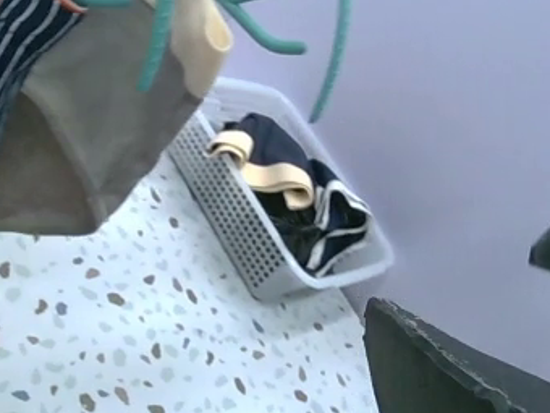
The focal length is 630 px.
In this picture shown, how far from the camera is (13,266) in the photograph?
0.607 m

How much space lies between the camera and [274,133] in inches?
34.42

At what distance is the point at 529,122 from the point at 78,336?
0.627 meters

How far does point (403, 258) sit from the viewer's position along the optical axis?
0.961 m

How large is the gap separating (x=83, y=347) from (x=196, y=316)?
16.7cm

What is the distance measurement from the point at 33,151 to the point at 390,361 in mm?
272

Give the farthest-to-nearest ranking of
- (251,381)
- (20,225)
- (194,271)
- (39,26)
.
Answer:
(194,271), (251,381), (20,225), (39,26)

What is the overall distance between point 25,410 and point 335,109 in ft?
2.286

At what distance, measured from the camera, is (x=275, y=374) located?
781mm

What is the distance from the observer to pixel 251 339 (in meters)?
0.788

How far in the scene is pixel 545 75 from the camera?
0.841 metres

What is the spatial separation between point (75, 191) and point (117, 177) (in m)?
0.028

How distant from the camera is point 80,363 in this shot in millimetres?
595

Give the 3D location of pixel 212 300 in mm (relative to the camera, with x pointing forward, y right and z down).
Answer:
(785, -79, 117)

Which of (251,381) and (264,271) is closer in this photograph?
(251,381)

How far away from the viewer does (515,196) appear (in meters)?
0.870

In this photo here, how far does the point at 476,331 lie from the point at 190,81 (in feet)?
2.373

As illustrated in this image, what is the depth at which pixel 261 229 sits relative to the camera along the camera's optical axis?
788 millimetres

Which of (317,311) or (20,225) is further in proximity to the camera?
(317,311)

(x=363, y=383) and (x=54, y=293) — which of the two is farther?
(x=363, y=383)

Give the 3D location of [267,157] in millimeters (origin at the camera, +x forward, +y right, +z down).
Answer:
(852, -11, -65)

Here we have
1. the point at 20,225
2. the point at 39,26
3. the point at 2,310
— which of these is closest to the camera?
the point at 39,26

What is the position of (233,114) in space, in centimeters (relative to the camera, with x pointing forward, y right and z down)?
(95.8, -6.4, -14.0)
